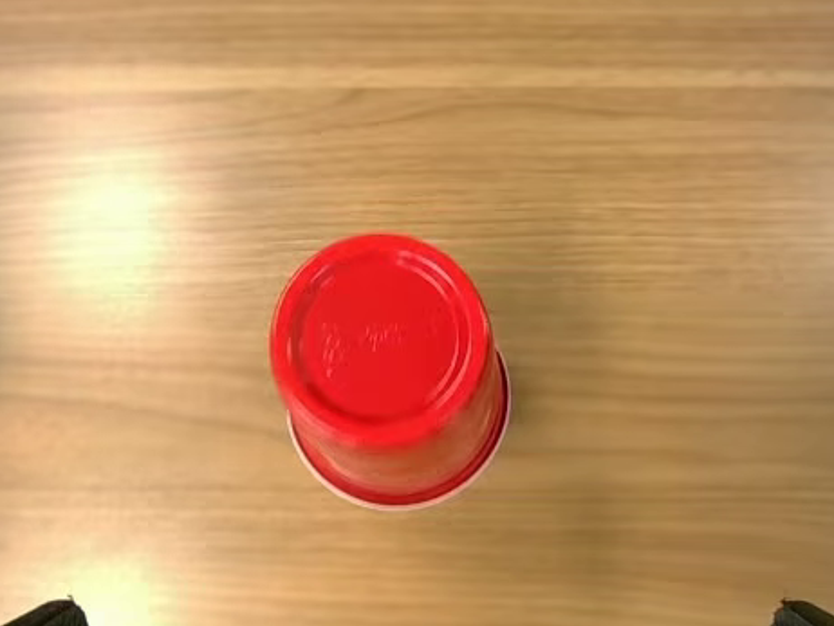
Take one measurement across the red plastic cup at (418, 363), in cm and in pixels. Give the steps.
Real size ≈ 6.0 cm
Endpoints: (285, 401), (494, 342)
Size in the image = √((494 - 285)² + (401 - 342)²) = 217 px
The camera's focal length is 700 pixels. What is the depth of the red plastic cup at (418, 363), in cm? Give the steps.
Depth = focal length × real size / size in the image = 700 × 6.0 / 217 = 19.4 cm
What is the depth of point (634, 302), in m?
0.314
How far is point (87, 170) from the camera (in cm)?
32.7
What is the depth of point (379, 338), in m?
0.196
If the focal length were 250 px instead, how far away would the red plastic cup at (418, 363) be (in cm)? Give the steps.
Depth = focal length × real size / size in the image = 250 × 6.0 / 217 = 6.9 cm
